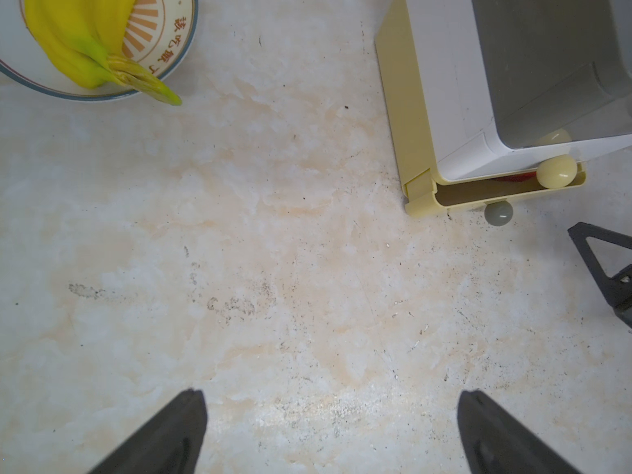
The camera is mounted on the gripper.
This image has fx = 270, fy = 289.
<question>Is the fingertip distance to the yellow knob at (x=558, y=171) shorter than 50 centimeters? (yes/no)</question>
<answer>Yes.</answer>
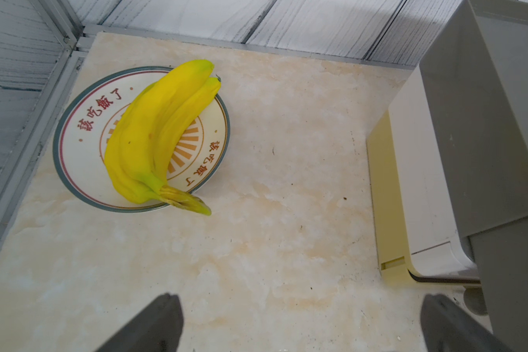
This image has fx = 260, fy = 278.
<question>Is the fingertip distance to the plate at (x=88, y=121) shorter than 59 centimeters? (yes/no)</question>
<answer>Yes.</answer>
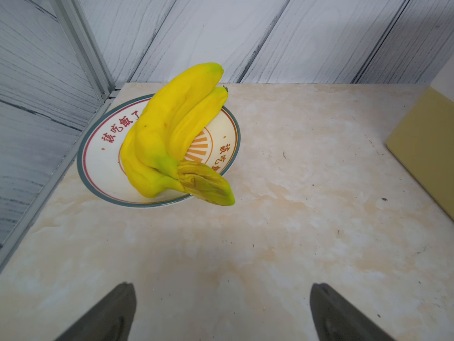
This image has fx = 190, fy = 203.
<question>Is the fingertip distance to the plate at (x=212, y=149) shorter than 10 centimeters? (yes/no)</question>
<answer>No.</answer>
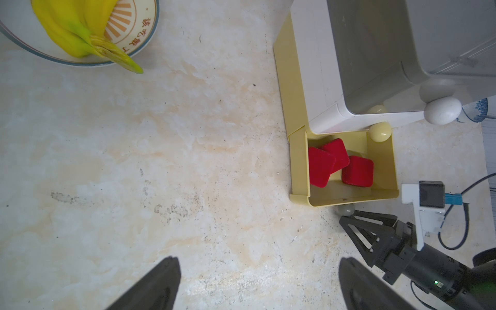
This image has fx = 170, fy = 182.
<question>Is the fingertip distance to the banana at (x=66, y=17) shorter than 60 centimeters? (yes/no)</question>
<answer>Yes.</answer>
